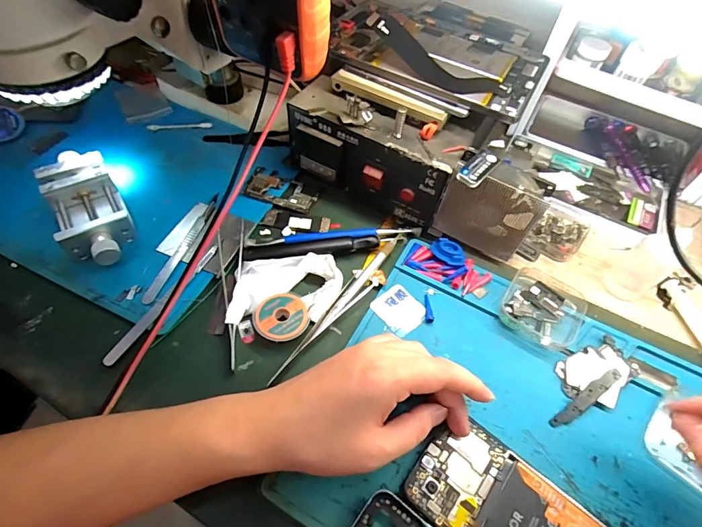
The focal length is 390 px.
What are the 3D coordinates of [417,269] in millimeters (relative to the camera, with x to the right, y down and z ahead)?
(62, 5, 360)

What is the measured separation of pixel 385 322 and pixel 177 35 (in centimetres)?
31.1

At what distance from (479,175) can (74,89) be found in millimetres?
317

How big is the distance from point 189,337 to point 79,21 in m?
0.240

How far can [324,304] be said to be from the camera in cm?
32.9

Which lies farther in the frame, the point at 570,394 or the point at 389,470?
the point at 570,394

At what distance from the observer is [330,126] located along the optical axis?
35.0cm

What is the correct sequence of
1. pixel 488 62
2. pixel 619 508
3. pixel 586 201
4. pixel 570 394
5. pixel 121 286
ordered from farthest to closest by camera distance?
pixel 586 201, pixel 488 62, pixel 121 286, pixel 570 394, pixel 619 508

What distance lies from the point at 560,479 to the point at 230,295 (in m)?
0.283

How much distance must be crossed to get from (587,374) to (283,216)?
0.301 meters

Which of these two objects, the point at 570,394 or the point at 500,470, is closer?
the point at 500,470

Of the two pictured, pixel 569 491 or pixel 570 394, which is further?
pixel 570 394

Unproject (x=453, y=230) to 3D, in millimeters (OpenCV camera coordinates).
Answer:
(100, -32, 376)

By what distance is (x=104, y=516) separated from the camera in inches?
8.59

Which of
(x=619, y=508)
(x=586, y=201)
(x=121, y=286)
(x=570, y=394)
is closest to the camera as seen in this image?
(x=619, y=508)

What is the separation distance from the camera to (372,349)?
249 millimetres

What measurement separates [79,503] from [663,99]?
0.572 metres

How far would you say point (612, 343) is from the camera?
1.055 feet

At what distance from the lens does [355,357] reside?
0.810ft

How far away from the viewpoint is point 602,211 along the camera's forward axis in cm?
42.1

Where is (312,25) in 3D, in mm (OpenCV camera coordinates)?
(-26, -158, 256)

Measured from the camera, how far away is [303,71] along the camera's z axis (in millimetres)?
283

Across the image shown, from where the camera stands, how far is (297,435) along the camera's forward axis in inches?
8.74
